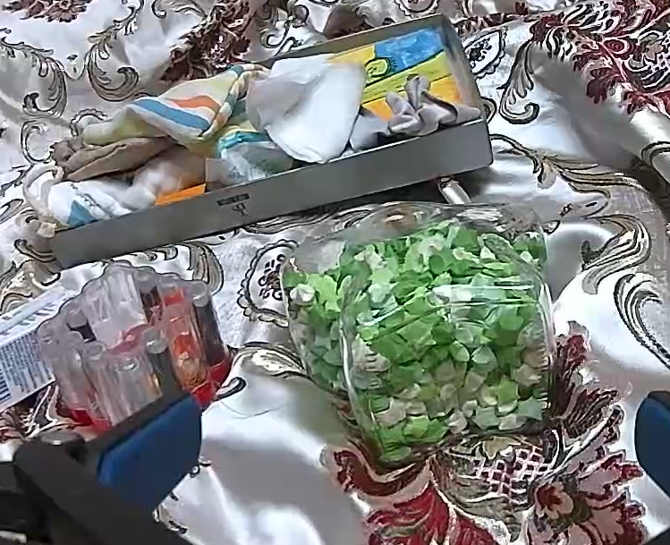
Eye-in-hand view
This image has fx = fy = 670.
Which is the closer of the two, the spot at (12, 525) or the spot at (224, 215)? Answer in a sentence.
Pretty sure it's the spot at (12, 525).

Please verify whether the lens is less than 40 millimetres from the spot at (3, 524). Write 1 for yes and 0 for no.
0

What depth does the camera see the spot at (17, 502) at? Use mm. Answer in a sentence.
It's roughly 82 millimetres from the lens.

